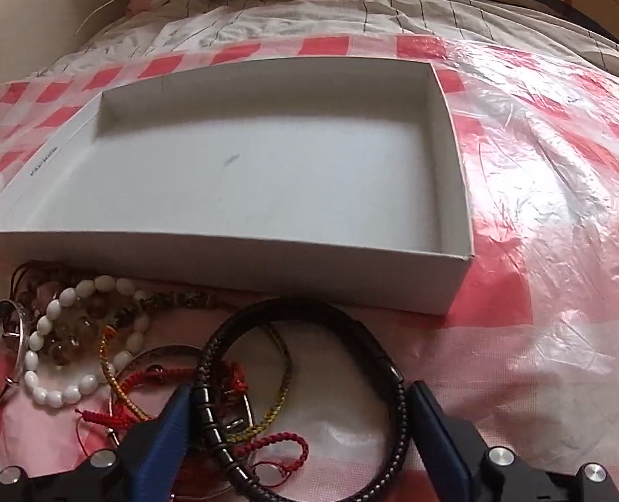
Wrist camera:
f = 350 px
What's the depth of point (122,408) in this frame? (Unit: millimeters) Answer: approximately 112 millimeters
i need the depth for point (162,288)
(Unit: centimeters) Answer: approximately 15.0 centimeters
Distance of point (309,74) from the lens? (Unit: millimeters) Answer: approximately 239 millimeters
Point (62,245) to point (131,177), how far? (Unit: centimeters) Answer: approximately 8.7 centimeters
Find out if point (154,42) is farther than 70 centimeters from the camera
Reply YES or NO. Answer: NO
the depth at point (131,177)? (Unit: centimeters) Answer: approximately 21.5 centimeters
